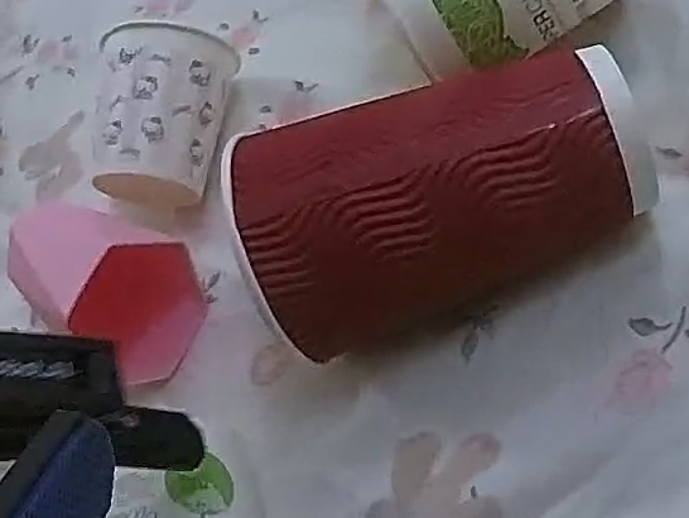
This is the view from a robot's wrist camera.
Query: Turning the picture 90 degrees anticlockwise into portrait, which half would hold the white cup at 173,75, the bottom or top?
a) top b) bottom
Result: b
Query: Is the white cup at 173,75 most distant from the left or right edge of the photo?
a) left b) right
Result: b
